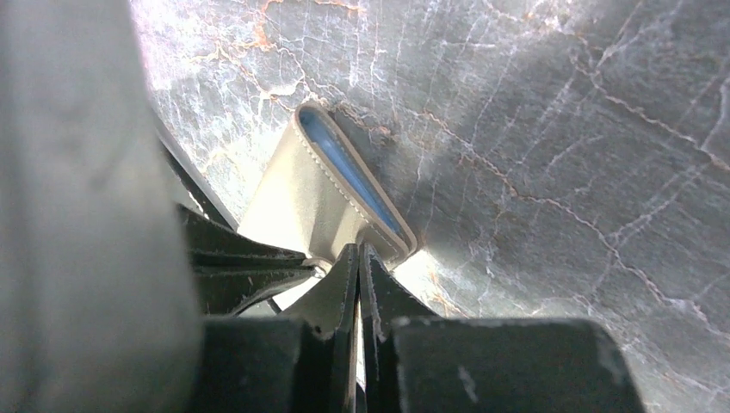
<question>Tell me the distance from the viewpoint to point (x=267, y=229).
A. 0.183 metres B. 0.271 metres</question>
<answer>A. 0.183 metres</answer>
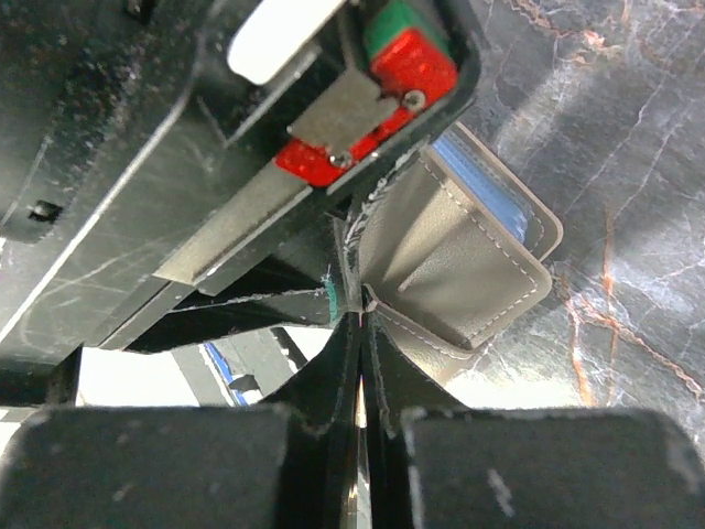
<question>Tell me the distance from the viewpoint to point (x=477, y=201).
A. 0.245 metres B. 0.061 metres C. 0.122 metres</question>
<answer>C. 0.122 metres</answer>
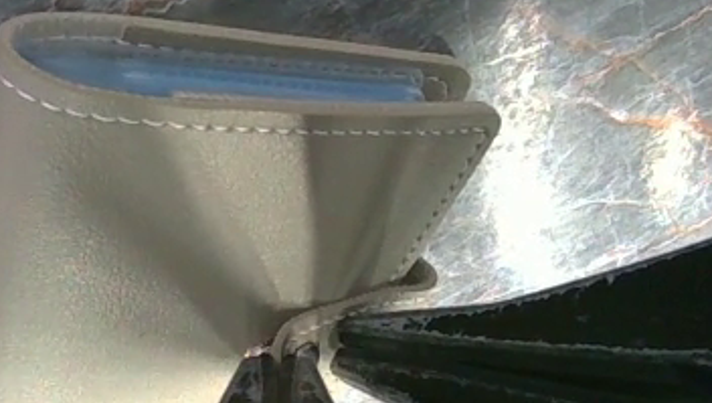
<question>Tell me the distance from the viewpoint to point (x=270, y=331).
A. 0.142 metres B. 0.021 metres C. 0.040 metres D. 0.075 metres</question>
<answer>A. 0.142 metres</answer>
